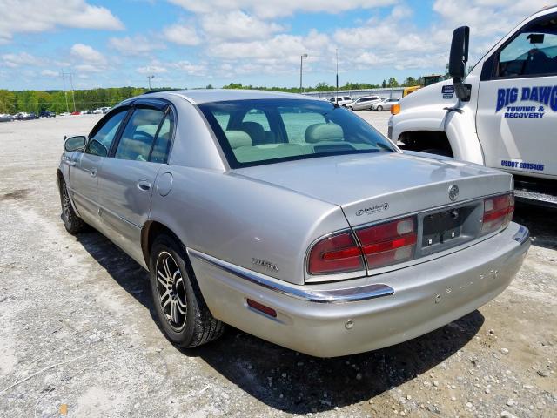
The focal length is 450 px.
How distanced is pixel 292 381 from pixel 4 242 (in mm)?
4195

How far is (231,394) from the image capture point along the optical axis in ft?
7.94

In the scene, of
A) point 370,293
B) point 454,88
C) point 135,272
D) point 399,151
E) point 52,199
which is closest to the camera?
point 370,293

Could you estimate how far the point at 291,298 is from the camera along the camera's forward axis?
1.94 m

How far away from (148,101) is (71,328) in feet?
5.78

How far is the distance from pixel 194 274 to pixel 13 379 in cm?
122

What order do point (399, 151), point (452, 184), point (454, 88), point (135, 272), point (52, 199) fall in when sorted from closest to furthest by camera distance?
point (452, 184)
point (399, 151)
point (135, 272)
point (454, 88)
point (52, 199)

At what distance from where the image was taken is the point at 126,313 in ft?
11.1

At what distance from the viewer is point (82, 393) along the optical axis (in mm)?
2461

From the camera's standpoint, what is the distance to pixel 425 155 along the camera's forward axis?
307 cm

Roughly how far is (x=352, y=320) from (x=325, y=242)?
1.14 feet

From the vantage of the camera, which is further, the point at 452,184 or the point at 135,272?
the point at 135,272

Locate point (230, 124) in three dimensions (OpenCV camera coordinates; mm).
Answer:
(-307, -538, 2873)

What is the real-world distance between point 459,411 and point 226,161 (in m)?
1.76

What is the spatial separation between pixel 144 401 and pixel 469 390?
67.5 inches

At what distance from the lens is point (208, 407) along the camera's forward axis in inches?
91.4

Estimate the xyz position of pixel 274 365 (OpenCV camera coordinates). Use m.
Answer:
(-0.02, 0.92, 2.68)

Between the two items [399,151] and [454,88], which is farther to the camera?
[454,88]

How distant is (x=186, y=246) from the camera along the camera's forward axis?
2514mm

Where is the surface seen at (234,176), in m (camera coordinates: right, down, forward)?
(-0.23, -0.17, 2.40)

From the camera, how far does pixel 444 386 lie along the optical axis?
2.43 m

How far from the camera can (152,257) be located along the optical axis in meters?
2.96

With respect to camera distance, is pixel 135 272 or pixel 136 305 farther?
pixel 135 272
